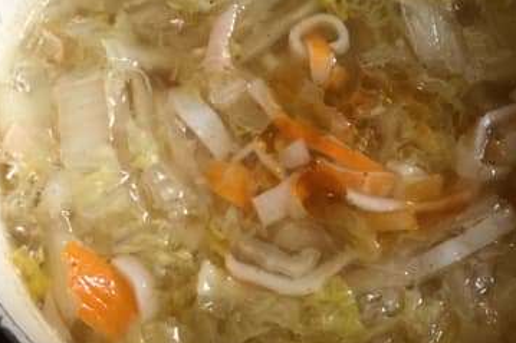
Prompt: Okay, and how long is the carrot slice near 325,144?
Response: 40 mm.

